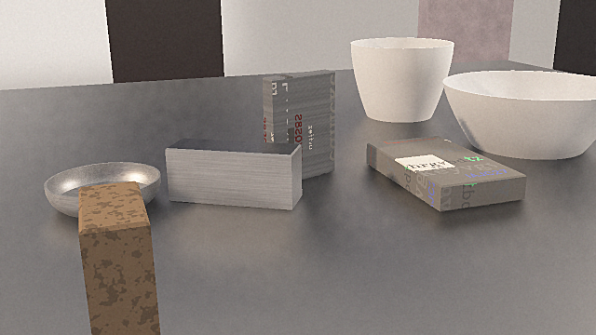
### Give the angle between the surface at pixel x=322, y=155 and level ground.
90°

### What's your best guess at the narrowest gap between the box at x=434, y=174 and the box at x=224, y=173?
2.3 inches

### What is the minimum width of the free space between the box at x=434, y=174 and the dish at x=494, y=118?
0.9 inches

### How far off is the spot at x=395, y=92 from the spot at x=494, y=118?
4.4 inches

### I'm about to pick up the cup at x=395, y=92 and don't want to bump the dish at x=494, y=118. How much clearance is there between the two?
0.9 inches

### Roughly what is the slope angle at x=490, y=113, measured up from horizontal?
67°

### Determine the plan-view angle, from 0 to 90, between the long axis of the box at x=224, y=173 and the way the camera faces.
76°

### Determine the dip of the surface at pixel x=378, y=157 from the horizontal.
89°

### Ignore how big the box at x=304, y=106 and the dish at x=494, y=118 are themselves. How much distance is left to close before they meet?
3.5 inches

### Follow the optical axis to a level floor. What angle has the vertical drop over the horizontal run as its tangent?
18°

